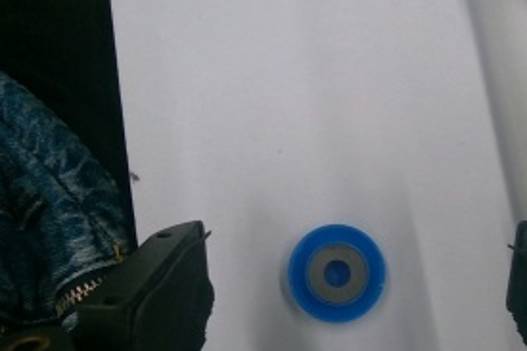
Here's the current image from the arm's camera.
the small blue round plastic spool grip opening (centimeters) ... 2.8
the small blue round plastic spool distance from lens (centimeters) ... 12.4
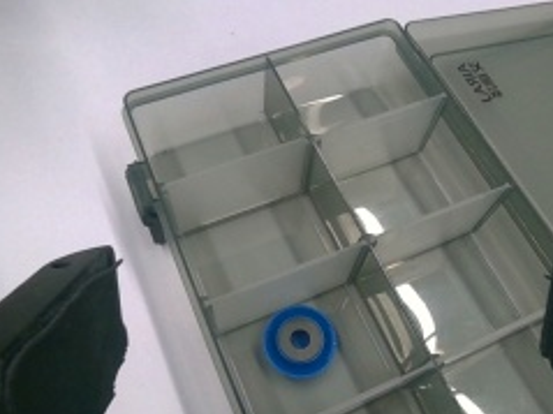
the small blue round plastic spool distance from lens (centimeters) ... 20.0
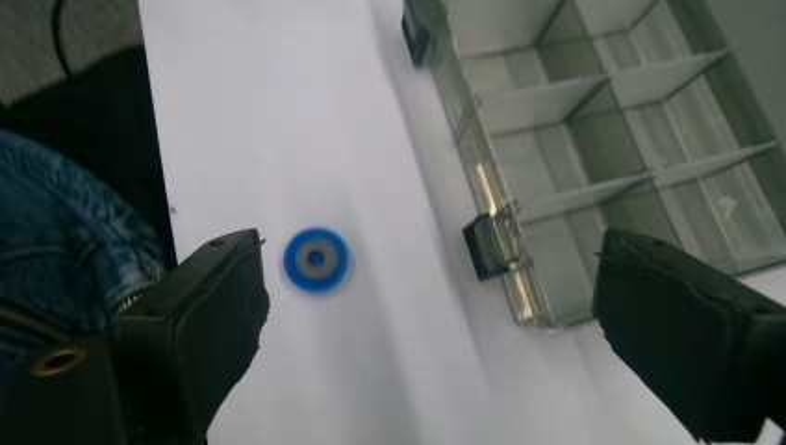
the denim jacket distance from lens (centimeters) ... 21.9
